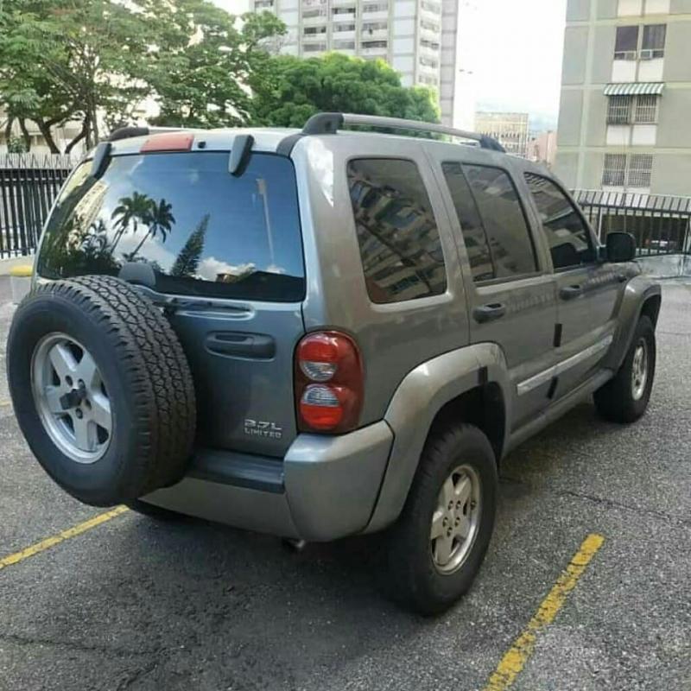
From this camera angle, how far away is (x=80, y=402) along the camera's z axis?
8.63ft

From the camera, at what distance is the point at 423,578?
281 cm

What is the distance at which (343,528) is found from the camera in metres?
2.53

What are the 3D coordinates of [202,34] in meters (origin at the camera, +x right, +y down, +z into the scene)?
(-5.08, -11.03, 26.30)

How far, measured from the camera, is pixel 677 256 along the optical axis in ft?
45.0

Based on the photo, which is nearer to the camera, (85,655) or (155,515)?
(85,655)

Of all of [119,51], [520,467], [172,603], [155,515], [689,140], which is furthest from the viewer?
[689,140]

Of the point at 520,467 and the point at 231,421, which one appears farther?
the point at 520,467

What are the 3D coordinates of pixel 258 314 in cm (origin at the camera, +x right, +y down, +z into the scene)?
(-30, -10, 252)

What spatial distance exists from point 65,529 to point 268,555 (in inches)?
41.3

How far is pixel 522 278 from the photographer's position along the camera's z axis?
3576 mm

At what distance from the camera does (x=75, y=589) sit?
315 centimetres

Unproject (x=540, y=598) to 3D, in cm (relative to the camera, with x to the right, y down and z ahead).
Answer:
(82, 106, 310)

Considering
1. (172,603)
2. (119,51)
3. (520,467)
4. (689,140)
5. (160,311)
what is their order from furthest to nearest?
(689,140)
(119,51)
(520,467)
(172,603)
(160,311)

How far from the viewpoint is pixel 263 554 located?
3479 mm

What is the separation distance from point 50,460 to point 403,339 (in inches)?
54.4

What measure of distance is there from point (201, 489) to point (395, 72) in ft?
180

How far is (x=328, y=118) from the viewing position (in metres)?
2.75

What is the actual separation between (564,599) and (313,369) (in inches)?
61.2

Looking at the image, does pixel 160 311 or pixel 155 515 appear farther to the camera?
pixel 155 515

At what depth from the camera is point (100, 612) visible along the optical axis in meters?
2.99

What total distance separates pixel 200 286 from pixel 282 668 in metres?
1.40

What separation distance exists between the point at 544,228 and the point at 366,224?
1.64 metres
